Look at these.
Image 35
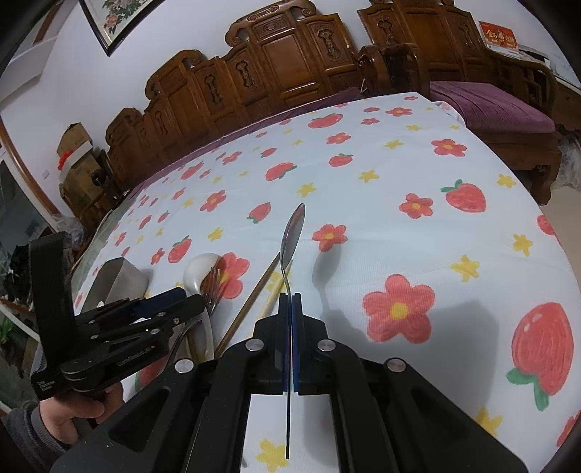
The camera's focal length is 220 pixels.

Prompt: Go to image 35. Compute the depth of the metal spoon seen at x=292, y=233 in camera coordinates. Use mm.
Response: 155 mm

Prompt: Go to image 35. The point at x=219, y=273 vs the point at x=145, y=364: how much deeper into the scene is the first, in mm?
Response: 134 mm

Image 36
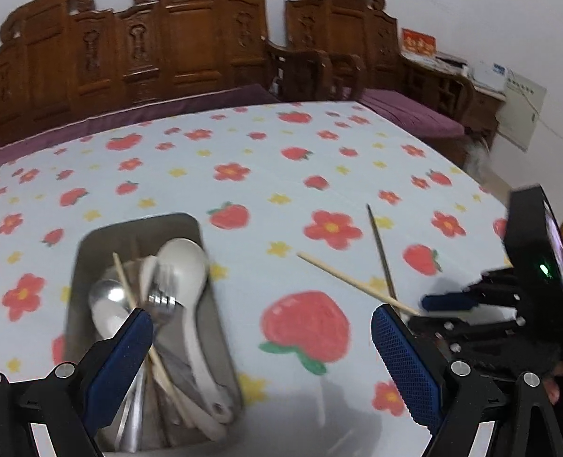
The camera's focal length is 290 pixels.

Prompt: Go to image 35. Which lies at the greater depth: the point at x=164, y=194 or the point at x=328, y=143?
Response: the point at x=164, y=194

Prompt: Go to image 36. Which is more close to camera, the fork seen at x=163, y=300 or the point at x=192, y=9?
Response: the fork seen at x=163, y=300

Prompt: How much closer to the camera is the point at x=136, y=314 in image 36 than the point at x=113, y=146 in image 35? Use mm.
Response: 1276 mm

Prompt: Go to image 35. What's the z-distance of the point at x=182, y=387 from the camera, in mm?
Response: 54 mm

